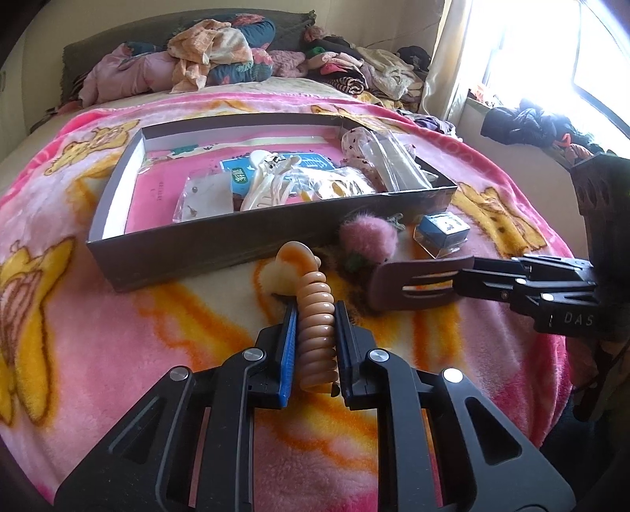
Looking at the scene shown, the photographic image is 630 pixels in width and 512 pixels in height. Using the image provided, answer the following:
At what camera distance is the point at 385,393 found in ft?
0.21

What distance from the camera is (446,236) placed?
0.17 m

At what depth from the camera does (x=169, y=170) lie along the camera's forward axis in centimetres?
21.4

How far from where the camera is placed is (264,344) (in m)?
0.09

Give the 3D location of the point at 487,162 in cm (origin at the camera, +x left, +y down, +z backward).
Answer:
(-37.6, -19.1, -40.2)

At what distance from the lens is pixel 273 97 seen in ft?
1.92

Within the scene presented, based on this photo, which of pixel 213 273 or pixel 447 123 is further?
pixel 447 123

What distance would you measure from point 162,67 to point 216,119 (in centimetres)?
97.3

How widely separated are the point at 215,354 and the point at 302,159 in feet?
0.75

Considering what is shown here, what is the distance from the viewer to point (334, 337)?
3.99 inches

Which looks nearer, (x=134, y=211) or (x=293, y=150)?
(x=134, y=211)

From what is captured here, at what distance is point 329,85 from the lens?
4.369ft

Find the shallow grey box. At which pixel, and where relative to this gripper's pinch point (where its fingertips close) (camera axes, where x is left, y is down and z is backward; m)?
(197, 252), offset (0.063, -0.034, 0.010)

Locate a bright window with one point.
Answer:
(591, 59)

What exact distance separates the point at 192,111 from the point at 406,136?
0.47 meters

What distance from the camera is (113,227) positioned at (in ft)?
0.40

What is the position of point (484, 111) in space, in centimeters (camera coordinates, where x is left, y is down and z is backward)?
(-124.7, -102.5, -123.3)

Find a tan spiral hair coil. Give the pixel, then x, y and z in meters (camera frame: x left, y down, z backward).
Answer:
(315, 315), at (-0.001, 0.029, -0.106)

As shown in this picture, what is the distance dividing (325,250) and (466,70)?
198.8 cm

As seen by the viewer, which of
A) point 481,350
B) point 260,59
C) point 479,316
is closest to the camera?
point 481,350
